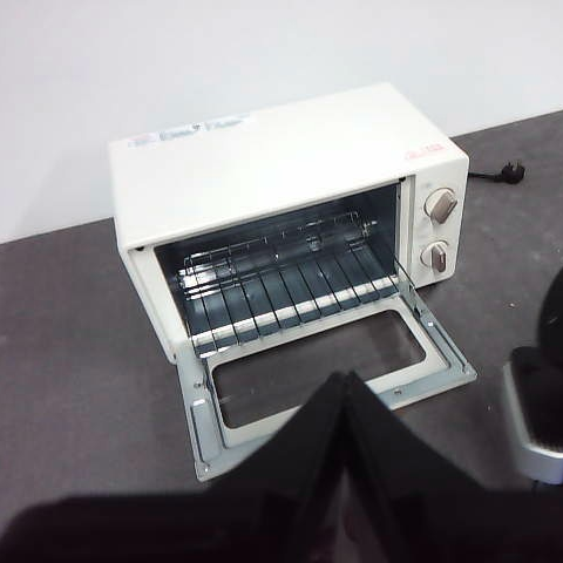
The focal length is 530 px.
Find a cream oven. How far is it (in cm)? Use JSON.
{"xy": [277, 154], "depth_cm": 57.4}
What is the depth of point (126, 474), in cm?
54.0
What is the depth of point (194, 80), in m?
0.768
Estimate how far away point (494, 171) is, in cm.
89.0
